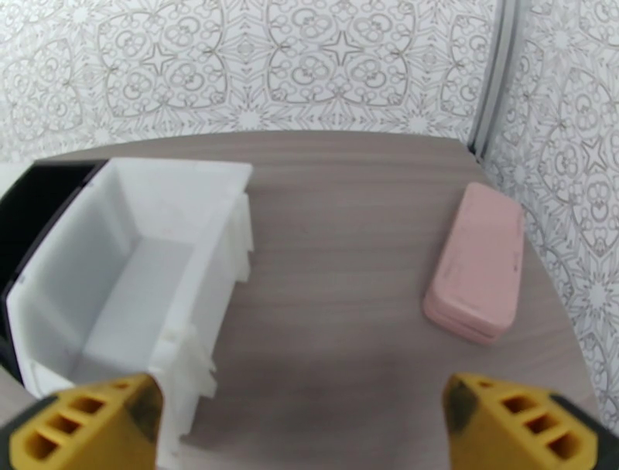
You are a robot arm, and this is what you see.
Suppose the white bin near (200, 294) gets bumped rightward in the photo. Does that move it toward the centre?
yes

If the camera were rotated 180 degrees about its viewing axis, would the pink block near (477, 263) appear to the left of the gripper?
yes

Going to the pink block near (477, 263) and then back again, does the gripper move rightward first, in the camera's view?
yes

